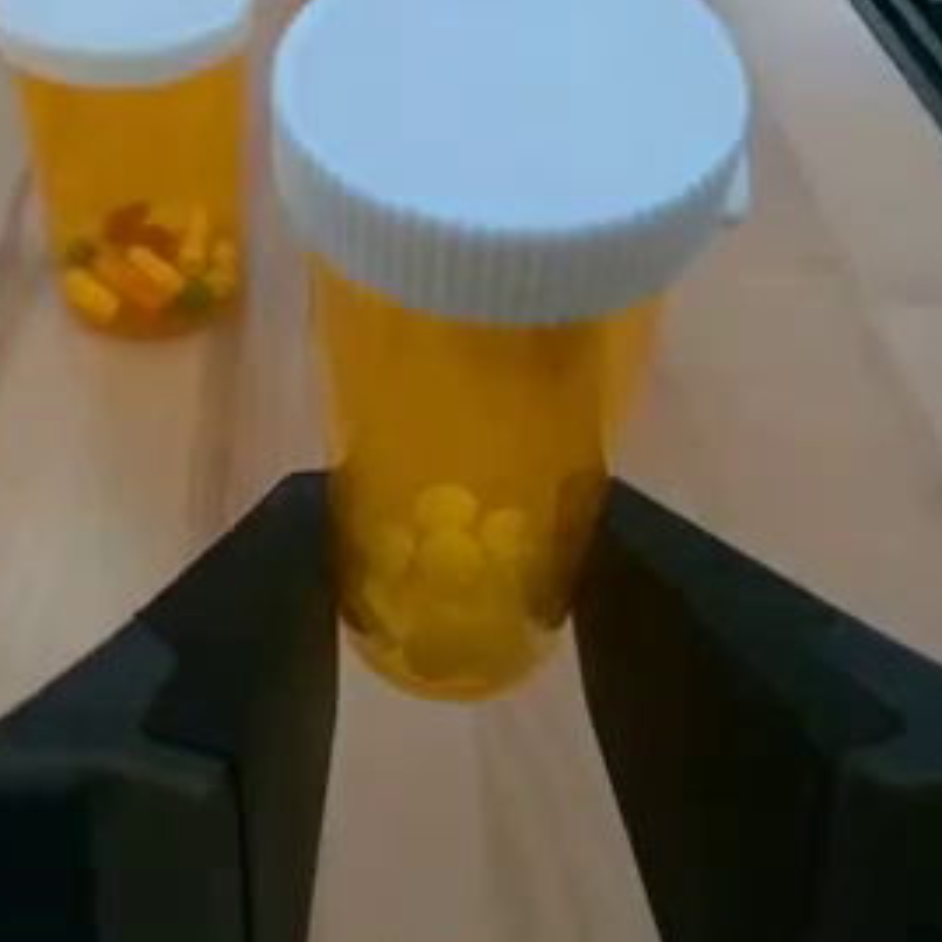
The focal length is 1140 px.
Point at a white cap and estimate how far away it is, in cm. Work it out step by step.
Position in the image: (506, 82)
Opposite edges: (274, 133), (744, 133)
Apparent span = 744 - 274 = 470 px
Real span ≈ 2.4 cm
Depth = focal length × real span / apparent span = 1140 × 2.4 / 470 = 5.8 cm
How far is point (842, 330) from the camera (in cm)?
23.4
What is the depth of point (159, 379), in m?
0.217
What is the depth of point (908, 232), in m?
0.259
